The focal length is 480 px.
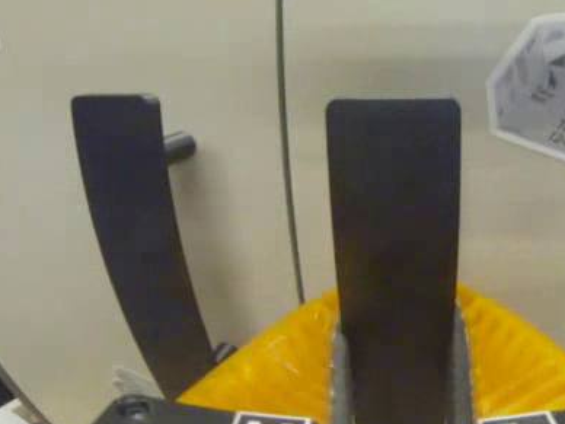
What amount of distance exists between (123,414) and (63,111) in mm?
129

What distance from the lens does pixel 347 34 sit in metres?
0.12

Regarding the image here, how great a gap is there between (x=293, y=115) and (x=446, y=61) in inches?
1.93

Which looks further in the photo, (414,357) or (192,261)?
(192,261)

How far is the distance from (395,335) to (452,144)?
0.196 ft

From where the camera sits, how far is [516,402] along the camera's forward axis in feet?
0.26

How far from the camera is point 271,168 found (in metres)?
0.15

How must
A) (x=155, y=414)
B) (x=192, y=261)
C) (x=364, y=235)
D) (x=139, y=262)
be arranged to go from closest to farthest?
1. (x=155, y=414)
2. (x=364, y=235)
3. (x=139, y=262)
4. (x=192, y=261)

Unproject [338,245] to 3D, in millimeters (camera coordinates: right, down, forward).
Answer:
(13, 9, 110)

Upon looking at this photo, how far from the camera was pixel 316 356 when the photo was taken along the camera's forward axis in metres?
0.11

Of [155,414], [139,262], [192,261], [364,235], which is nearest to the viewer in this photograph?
[155,414]

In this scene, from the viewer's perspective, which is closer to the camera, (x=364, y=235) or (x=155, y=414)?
(x=155, y=414)

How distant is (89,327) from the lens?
215 millimetres

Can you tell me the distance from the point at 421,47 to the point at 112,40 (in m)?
0.10

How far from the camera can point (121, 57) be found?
0.15 metres

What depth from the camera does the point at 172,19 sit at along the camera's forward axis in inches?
5.35

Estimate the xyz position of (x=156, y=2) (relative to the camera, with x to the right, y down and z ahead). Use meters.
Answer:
(-0.045, -0.073, 0.135)

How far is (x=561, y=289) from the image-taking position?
0.452 feet

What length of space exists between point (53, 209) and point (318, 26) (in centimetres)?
13.9

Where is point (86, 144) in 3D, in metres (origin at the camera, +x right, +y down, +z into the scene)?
(-0.056, -0.018, 0.123)

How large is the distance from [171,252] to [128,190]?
0.02m

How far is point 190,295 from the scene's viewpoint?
0.14 meters

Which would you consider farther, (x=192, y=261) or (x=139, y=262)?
(x=192, y=261)
